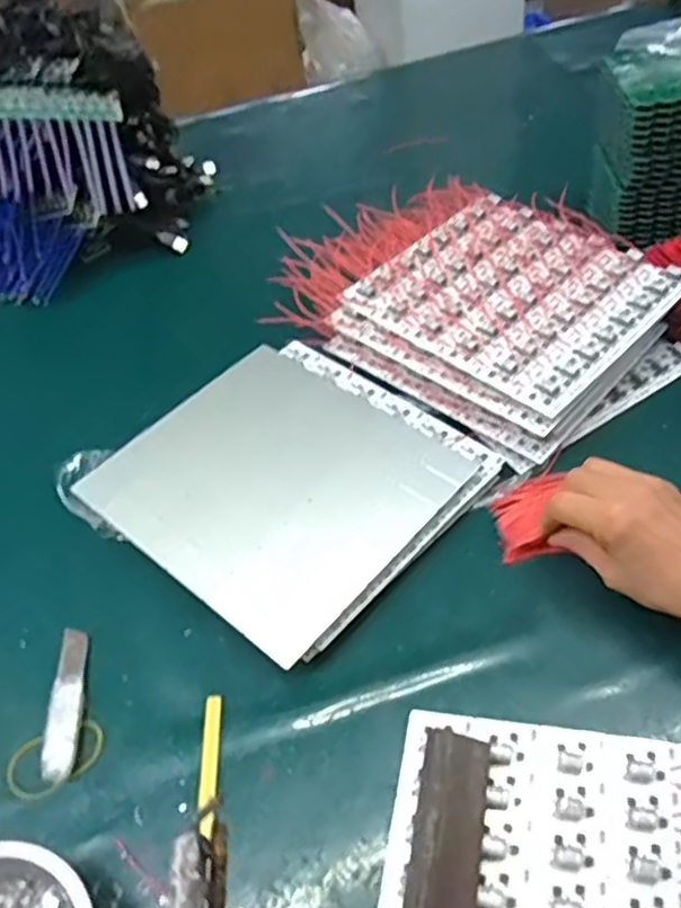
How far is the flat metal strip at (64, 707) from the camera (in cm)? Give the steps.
Edge pixels: (80, 631), (53, 784)
Physical size: about 10.3 cm
Size in the image = sqrt((80 - 53)^2 + (784 - 631)^2) = 155 px
Focal length: about 720 px
Distance from the camera = focal length * physical size / size in the image = 720 * 10.3 / 155 = 47.8 cm
